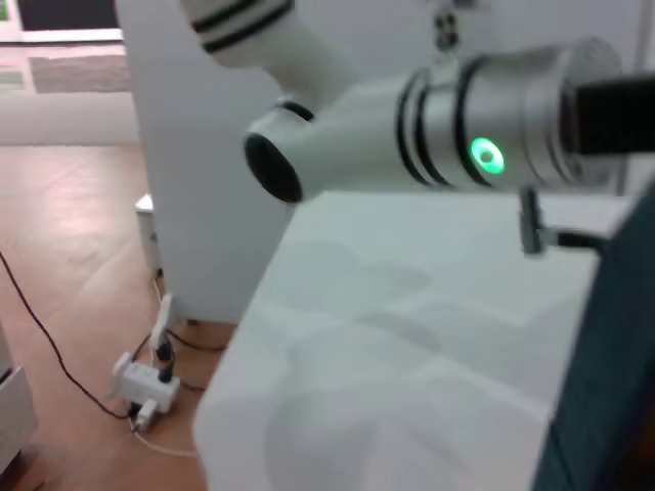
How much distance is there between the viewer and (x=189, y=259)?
5.279 ft

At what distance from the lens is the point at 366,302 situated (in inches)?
18.72

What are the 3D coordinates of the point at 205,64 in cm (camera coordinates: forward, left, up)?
(135.6, 28.1, 39.9)

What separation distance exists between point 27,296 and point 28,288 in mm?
39

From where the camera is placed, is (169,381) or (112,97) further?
(112,97)

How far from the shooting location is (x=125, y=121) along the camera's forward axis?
10.242 ft

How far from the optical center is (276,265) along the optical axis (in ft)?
1.74

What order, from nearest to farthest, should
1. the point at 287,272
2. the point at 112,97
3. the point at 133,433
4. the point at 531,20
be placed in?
1. the point at 287,272
2. the point at 531,20
3. the point at 133,433
4. the point at 112,97

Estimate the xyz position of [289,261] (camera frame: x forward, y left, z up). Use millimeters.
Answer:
(536, 39, -12)

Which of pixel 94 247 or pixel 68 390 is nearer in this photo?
pixel 68 390

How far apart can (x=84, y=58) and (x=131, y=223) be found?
6.238 feet

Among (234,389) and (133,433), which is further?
(133,433)

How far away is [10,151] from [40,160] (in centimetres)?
21.6

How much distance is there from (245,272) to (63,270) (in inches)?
30.35

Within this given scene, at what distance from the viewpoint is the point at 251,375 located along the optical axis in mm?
400

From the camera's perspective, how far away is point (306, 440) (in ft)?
1.16

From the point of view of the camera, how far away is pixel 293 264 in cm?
53.0

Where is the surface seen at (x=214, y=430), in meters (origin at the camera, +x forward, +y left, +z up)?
(0.357, 0.069, -0.105)

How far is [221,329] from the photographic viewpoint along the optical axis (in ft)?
5.57

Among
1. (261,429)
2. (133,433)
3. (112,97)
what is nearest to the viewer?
(261,429)

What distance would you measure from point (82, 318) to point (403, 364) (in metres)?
1.58

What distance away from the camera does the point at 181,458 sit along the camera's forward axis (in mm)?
1342

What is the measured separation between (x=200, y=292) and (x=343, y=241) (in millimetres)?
1153
